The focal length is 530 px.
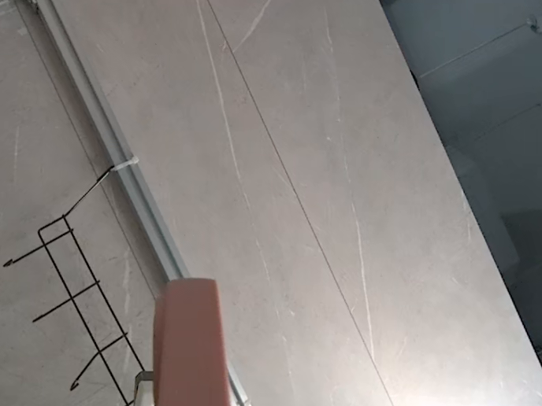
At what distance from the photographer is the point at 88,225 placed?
71.4cm

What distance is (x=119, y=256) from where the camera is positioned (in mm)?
721

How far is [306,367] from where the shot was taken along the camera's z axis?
786mm

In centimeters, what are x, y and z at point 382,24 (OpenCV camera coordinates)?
(16.5, -25.5, 88.1)

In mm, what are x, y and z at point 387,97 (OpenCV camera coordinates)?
(174, -148, 871)

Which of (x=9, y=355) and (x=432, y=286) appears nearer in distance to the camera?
(x=9, y=355)

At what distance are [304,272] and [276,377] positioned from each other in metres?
0.151

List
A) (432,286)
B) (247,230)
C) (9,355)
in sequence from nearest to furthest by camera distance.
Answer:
(9,355) < (247,230) < (432,286)

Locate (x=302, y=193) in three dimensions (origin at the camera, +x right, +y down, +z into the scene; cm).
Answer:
(4.3, -1.0, 81.5)

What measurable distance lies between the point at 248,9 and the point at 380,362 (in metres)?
0.535

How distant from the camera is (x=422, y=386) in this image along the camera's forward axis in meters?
0.836

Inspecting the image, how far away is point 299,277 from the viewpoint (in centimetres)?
79.9

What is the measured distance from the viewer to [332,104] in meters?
0.843

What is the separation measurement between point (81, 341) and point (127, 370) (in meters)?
0.075

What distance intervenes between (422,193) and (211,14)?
1.351ft

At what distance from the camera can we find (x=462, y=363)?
859 mm

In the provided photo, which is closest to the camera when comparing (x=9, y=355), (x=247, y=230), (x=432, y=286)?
(x=9, y=355)

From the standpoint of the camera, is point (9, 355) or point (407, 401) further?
point (407, 401)

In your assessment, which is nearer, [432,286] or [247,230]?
[247,230]

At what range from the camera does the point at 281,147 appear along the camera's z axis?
812 mm

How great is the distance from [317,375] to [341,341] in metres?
0.060

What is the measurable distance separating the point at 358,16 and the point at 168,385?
0.851 m

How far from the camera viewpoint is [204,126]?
0.781 metres
